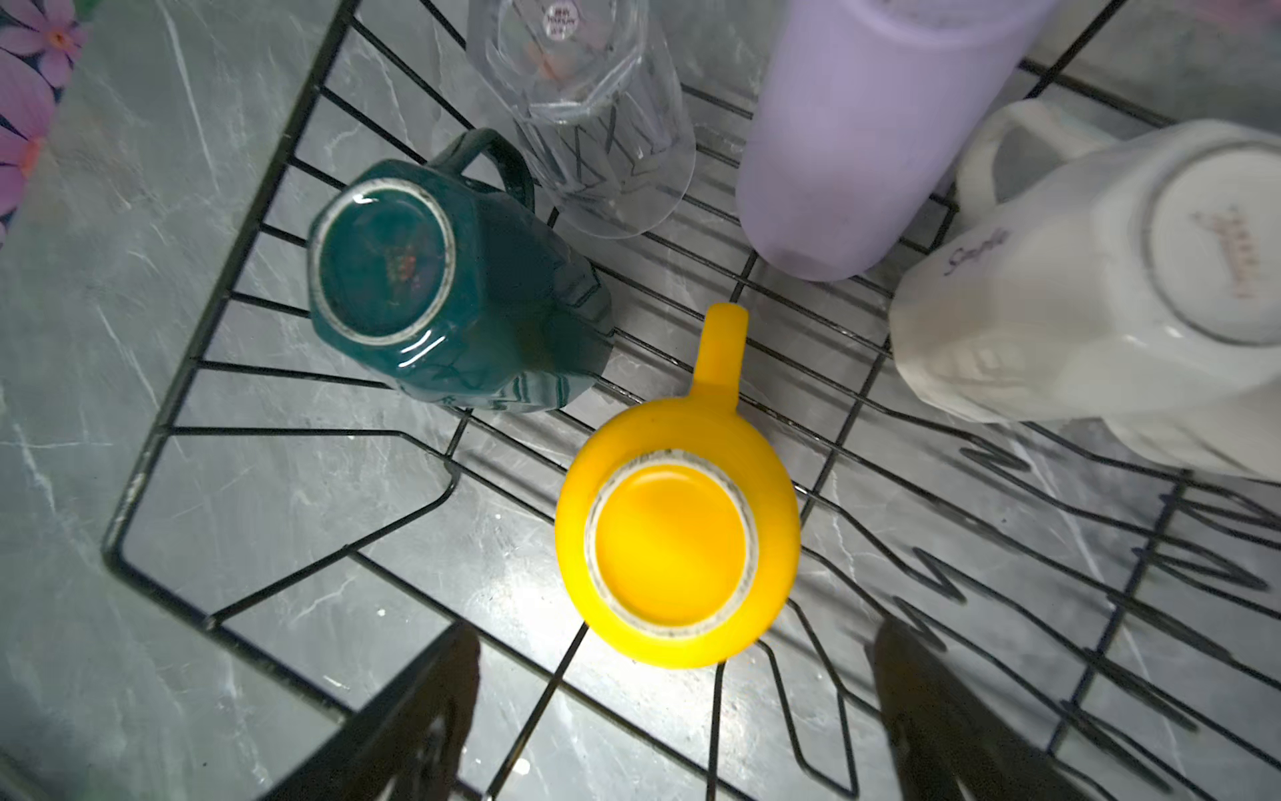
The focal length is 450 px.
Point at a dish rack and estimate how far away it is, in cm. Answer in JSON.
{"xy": [994, 454], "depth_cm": 23.6}
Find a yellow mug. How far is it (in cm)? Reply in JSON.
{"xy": [678, 521], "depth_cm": 13.3}
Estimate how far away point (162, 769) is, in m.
0.291
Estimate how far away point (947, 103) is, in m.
0.112
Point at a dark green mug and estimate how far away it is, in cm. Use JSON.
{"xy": [456, 296], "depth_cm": 12.7}
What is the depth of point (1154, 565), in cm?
22.9
